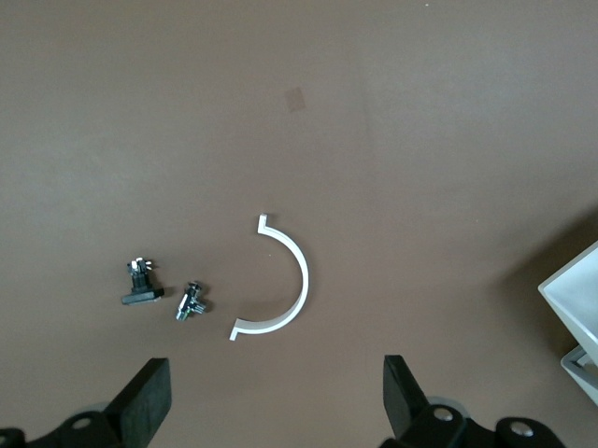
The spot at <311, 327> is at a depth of 21.5 inches.
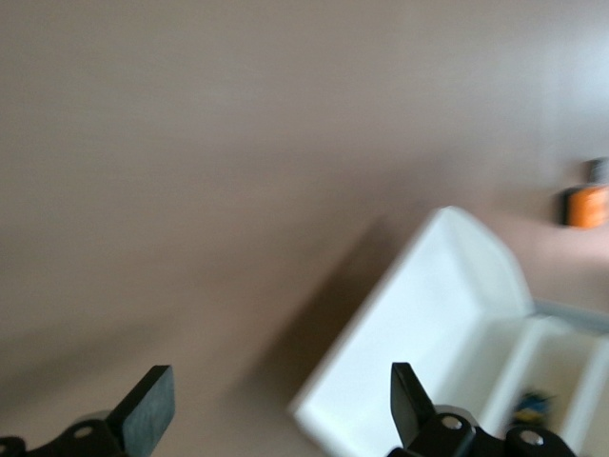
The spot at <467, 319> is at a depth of 18.9 inches.
